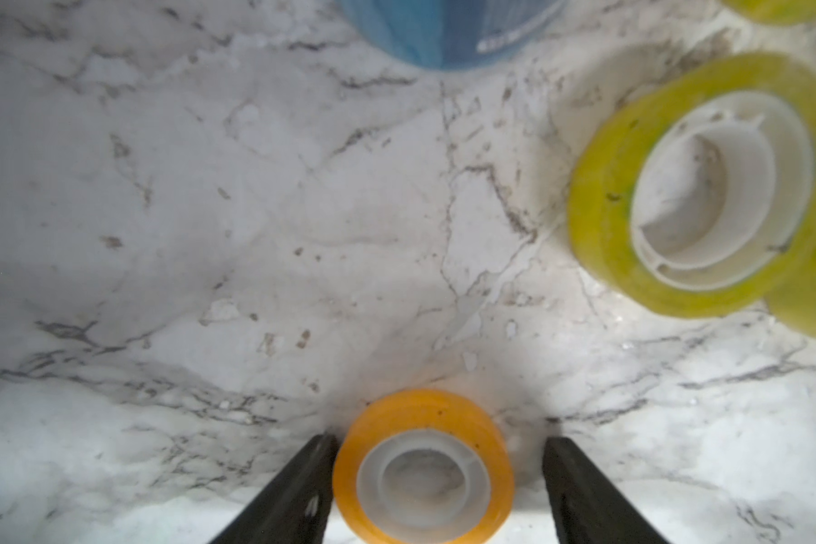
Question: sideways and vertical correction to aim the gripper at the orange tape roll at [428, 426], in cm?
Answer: 0.3 left, then 1.9 up

